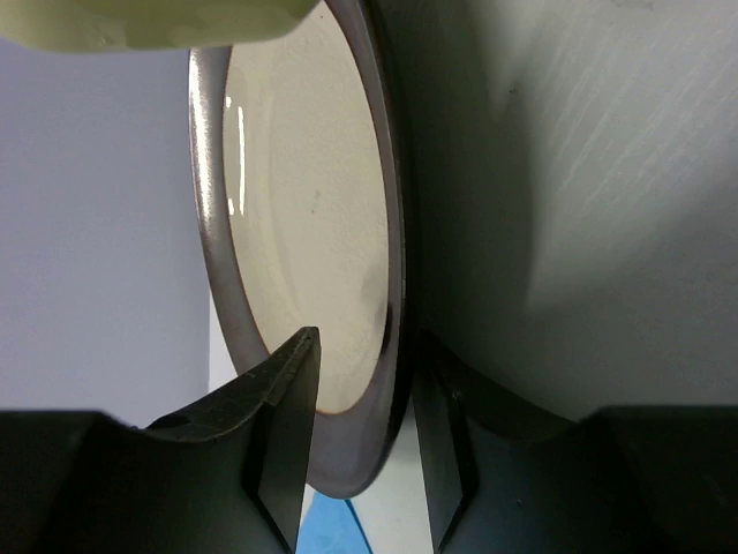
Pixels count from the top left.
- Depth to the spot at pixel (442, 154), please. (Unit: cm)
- The camera is 13.8 centimeters from the spot at pixel (442, 154).
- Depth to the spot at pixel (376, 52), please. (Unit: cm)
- The camera is 10.4 centimeters from the spot at pixel (376, 52).
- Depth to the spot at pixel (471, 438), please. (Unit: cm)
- The camera is 6.7 centimeters from the spot at pixel (471, 438).
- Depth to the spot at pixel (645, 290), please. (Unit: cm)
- The camera is 9.0 centimeters from the spot at pixel (645, 290).
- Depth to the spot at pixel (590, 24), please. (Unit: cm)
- The camera is 9.1 centimeters from the spot at pixel (590, 24).
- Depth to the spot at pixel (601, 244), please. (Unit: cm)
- The camera is 9.7 centimeters from the spot at pixel (601, 244).
